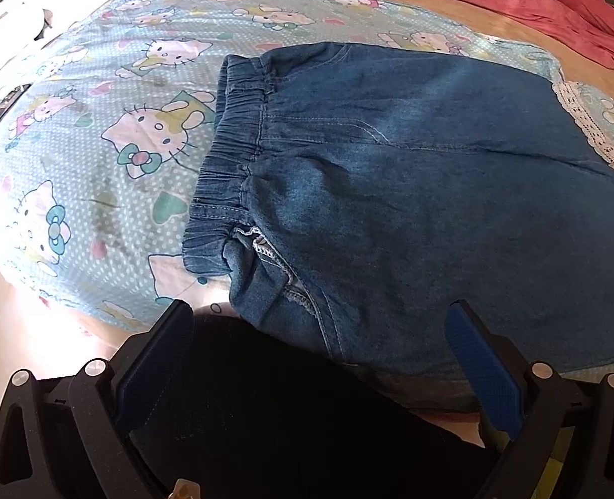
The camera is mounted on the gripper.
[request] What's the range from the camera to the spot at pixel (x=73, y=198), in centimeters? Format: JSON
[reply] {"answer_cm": 20.9}
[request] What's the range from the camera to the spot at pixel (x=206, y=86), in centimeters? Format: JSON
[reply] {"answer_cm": 26.6}
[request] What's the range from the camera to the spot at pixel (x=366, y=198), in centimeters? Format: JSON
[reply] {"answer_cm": 19.7}
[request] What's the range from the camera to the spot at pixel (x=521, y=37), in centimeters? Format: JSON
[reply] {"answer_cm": 43.2}
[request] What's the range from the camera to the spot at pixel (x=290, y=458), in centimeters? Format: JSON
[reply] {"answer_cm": 13.1}
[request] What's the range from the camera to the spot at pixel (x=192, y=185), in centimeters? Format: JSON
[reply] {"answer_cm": 21.2}
